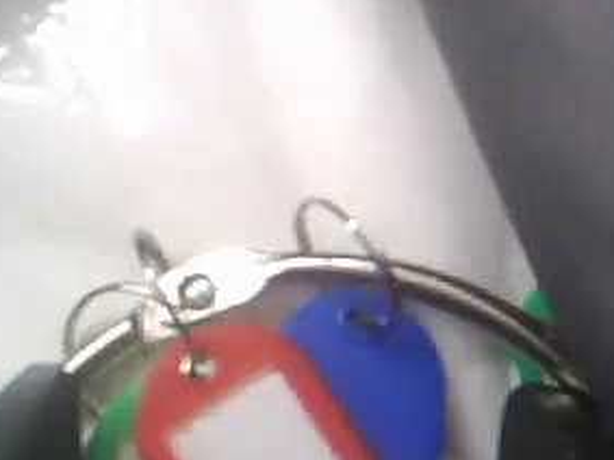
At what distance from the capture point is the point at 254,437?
11.7 cm

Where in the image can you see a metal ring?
[322, 265]

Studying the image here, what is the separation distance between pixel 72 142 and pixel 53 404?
0.133 feet

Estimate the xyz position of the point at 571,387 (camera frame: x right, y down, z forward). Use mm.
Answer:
(29, 17, 119)

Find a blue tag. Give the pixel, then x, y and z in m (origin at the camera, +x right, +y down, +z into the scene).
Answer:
(385, 385), at (0.009, 0.018, 0.125)

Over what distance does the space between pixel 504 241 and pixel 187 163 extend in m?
0.041

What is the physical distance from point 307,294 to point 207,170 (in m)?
0.020

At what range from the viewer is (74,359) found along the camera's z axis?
0.126 metres

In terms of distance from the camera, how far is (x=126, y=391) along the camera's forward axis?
12.5 cm

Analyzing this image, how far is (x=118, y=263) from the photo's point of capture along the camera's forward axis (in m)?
0.135

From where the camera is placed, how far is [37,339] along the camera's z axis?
0.133 m

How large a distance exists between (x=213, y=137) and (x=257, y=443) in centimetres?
4.0

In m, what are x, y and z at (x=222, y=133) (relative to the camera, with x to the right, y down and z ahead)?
(-0.011, -0.012, 0.135)

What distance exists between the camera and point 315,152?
0.132m

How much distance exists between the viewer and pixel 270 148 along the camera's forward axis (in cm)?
13.4

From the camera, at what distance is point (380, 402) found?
0.407 ft
